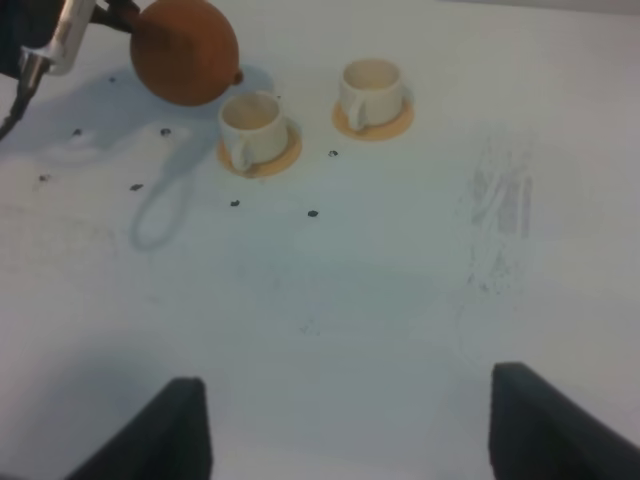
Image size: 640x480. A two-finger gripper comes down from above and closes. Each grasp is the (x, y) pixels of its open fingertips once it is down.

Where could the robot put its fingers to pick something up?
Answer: [[330, 118], [410, 88]]

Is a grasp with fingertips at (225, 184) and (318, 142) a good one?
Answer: No

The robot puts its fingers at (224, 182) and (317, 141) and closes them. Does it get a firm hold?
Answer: No

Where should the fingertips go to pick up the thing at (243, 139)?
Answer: [[212, 145], [299, 129]]

